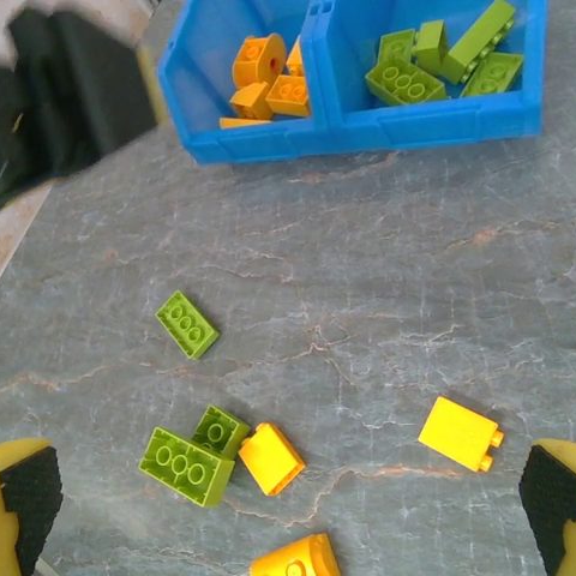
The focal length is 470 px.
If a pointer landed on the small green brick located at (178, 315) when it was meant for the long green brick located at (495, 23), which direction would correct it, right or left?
Right
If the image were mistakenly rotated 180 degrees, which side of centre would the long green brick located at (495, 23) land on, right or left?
Left
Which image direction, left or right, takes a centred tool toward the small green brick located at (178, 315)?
Left
